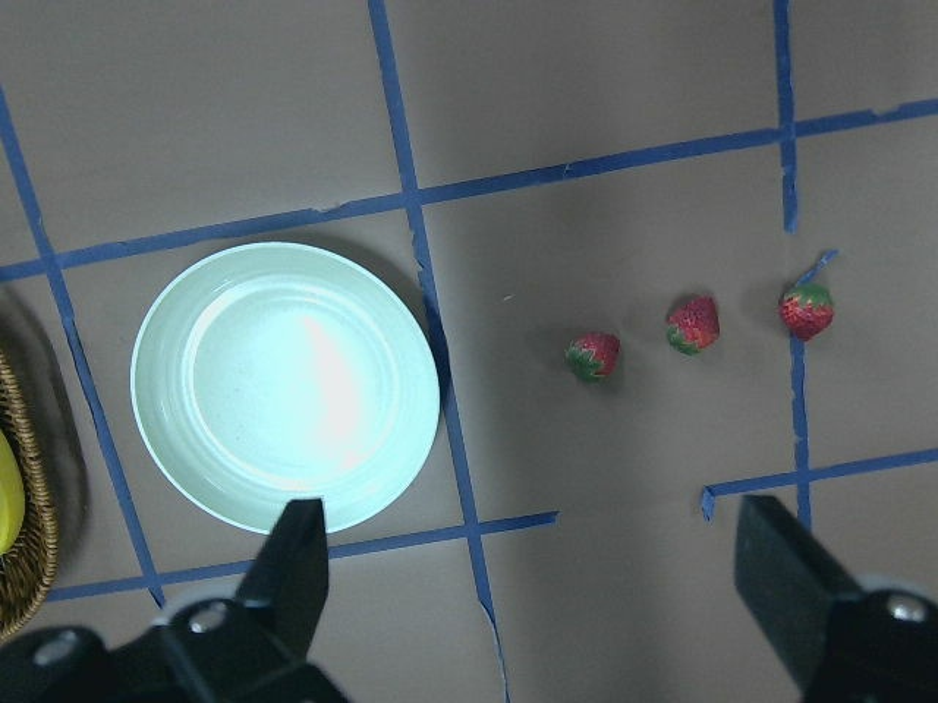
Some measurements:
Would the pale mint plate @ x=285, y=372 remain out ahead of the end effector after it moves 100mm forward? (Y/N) Y
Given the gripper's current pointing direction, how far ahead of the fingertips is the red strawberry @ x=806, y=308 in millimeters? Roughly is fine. 282
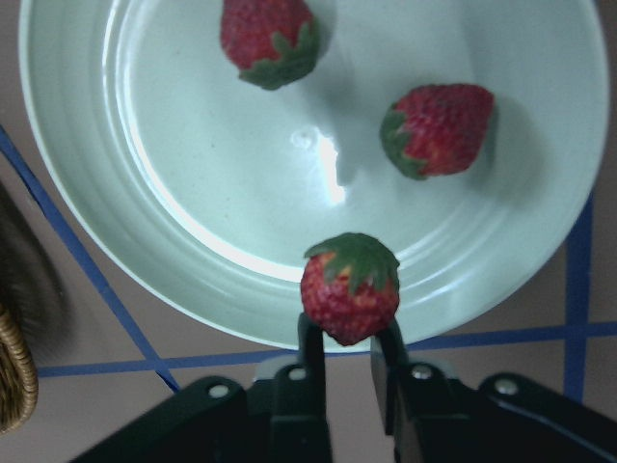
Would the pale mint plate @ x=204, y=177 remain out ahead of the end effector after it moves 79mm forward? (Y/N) N
